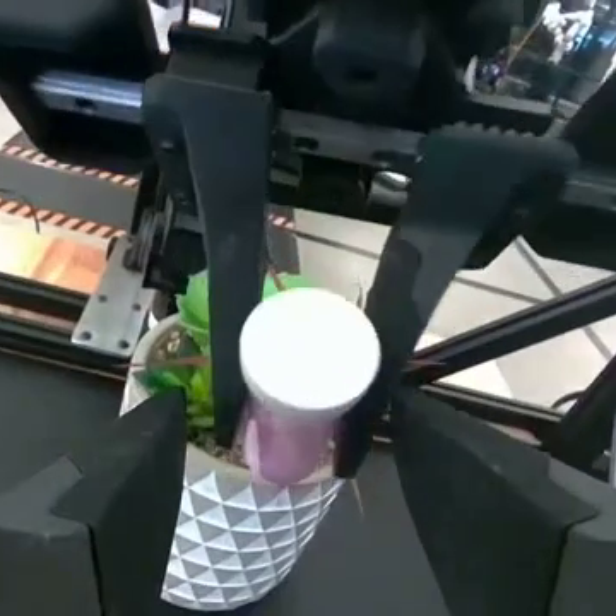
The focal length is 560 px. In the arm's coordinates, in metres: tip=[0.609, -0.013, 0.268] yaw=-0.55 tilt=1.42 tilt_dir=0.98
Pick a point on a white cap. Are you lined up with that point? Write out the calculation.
White cap: pixel (312, 356)
Where the gripper would land if lowered vertically: (292, 409)
Error right in the picture ≈ -0.002 m
Error up in the picture ≈ -0.003 m
Picture right, in the arm's axes = (cos(yaw), sin(yaw)) = (cos(-0.55), sin(-0.55)) = (0.853, -0.523)
Picture up, in the arm's axes = (-sin(yaw), cos(yaw)) = (0.523, 0.853)
Move = error right × picture right + error up × picture up = -0.002 × (0.853, -0.523) + (-0.003) × (0.523, 0.853) = (-0.003, -0.002) m
New position = tip + move = (0.609, -0.013) + (-0.003, -0.002) = (0.606, -0.015) m
Length of the move = √((-0.003)² + (-0.002)²) = 0.004 m
Lined up (within 0.02 m)? 0.004 < 0.02, so yes
